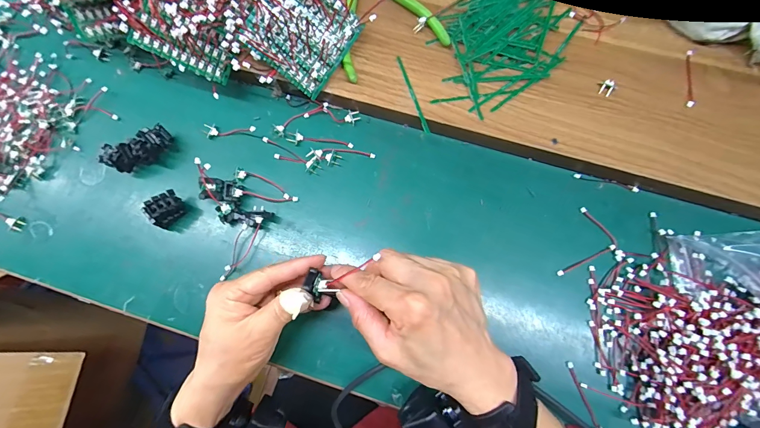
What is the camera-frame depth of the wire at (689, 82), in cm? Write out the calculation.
Edge pixels: (690, 49), (690, 108)
Real size across the line of sight: about 5.3 cm
Size in the image = 108 - 49 = 59 px
Focal length: about 350 px
Distance = focal length * real size / size in the image = 350 * 5.3 / 59 = 31.4 cm
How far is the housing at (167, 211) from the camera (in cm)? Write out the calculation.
Edge pixels: (151, 223), (181, 198)
Real size across the line of sight: about 3.7 cm
Size in the image = sqrt((181 - 151)^2 + (223 - 198)^2) = 39 px
Distance = focal length * real size / size in the image = 350 * 3.7 / 39 = 33.2 cm
